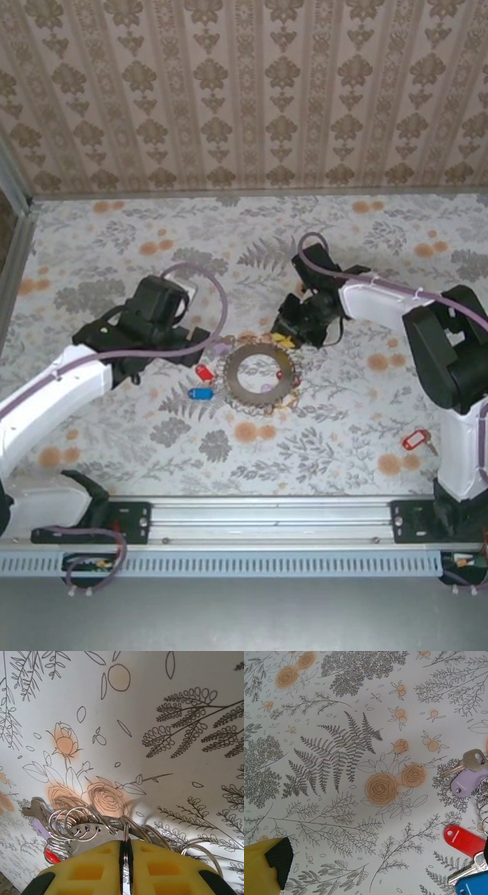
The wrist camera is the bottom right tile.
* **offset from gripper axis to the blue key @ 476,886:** 8.9cm right; 11.2cm down
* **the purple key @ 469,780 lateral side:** right
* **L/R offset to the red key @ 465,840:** 8.3cm right
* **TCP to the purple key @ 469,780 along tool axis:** 12.2cm
